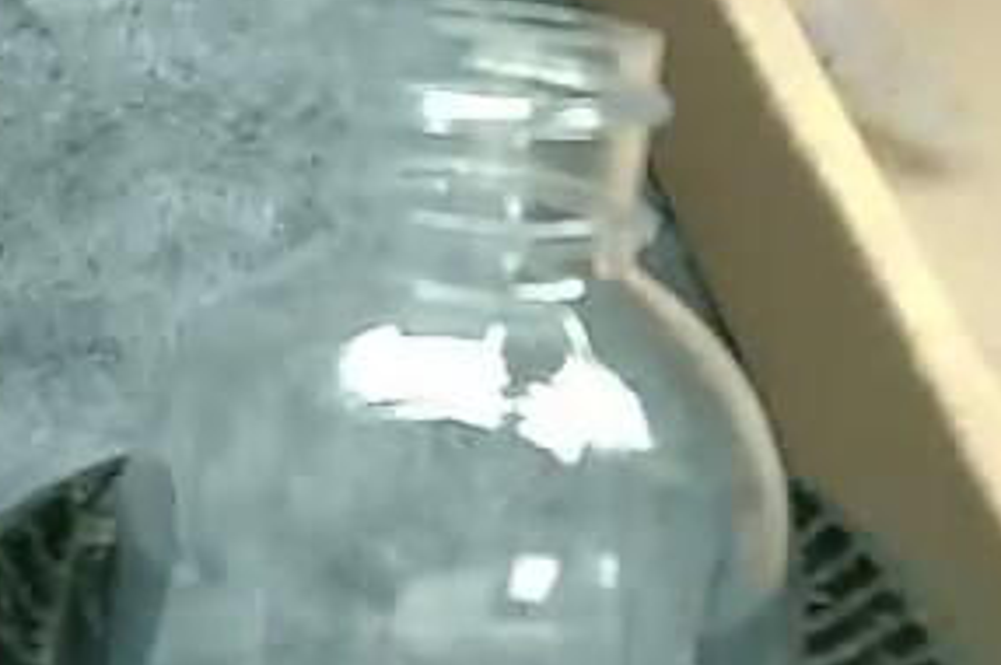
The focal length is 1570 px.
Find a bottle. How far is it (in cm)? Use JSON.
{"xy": [449, 614], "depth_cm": 9.3}
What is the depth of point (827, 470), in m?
0.149
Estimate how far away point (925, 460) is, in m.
0.128
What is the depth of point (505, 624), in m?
0.093
